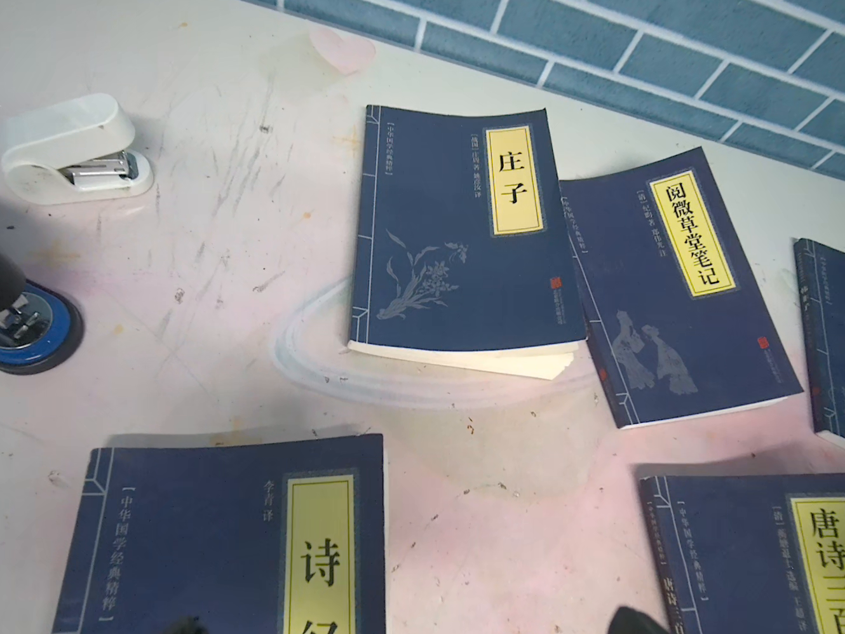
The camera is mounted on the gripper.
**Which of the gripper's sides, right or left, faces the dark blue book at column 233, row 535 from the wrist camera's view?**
left

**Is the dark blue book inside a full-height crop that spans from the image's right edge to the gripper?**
no

